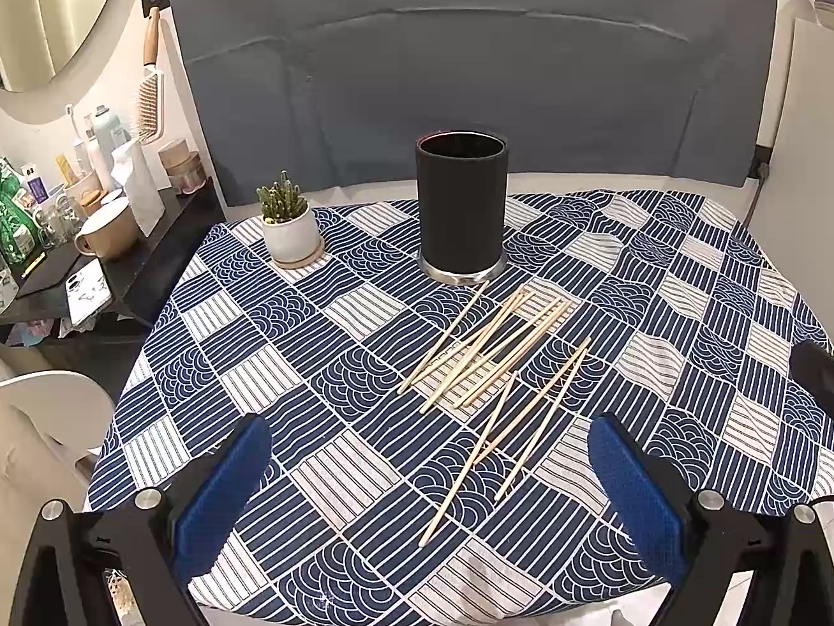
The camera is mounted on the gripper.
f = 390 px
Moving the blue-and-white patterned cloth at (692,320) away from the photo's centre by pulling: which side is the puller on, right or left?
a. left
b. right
b. right
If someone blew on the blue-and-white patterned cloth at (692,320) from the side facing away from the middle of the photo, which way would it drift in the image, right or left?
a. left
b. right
a. left
